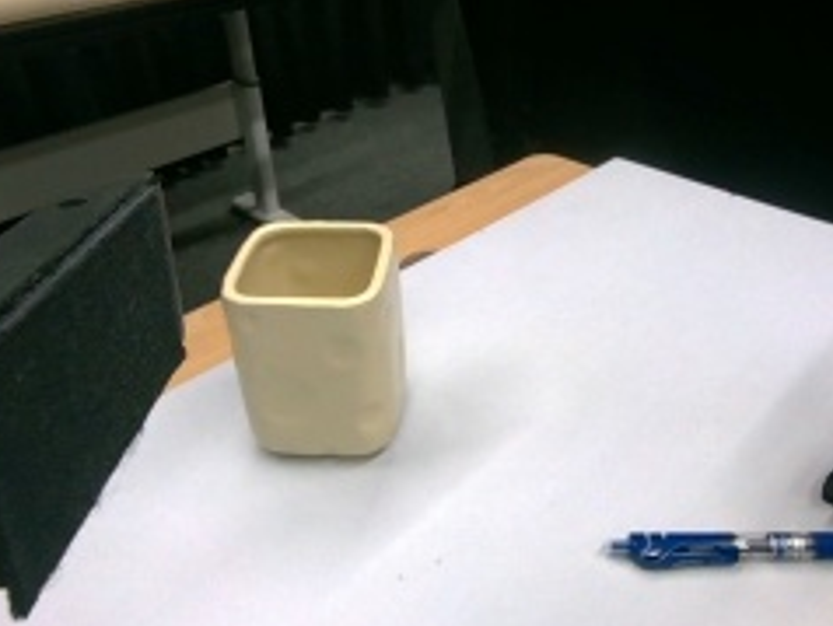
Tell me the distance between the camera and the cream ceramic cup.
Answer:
Depth: 36.3 centimetres.
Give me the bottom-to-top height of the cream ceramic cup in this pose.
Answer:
It's 10.8 centimetres tall.
